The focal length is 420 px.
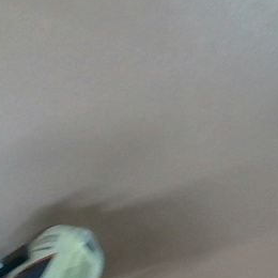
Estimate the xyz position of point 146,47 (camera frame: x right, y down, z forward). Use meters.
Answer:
(0.008, -0.085, 0.399)

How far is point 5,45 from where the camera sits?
0.41 m

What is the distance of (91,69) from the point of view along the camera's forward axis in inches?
15.93

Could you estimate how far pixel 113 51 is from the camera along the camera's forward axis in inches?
15.79

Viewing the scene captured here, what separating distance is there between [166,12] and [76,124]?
0.14m

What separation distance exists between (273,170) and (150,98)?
5.55 inches

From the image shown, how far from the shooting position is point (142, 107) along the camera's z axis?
0.41 metres

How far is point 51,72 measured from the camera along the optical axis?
0.41 m

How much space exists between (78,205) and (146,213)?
7.0 centimetres

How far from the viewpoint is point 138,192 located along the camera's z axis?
16.51 inches

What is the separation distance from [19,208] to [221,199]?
0.21 meters

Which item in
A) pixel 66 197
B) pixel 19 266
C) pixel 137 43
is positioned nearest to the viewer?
pixel 19 266

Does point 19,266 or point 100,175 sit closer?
point 19,266

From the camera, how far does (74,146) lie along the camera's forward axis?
41.6 centimetres

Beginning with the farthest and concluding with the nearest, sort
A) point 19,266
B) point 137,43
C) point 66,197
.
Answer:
point 66,197 → point 137,43 → point 19,266

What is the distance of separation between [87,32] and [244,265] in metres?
0.28

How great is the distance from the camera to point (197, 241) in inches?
16.67

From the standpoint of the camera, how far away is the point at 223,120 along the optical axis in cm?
40.4

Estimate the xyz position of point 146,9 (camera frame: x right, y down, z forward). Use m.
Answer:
(0.007, -0.119, 0.394)

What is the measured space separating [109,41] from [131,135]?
92 millimetres

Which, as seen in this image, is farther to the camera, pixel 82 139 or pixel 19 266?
pixel 82 139

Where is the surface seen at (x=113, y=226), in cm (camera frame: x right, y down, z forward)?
(-2.6, 9.1, 42.6)
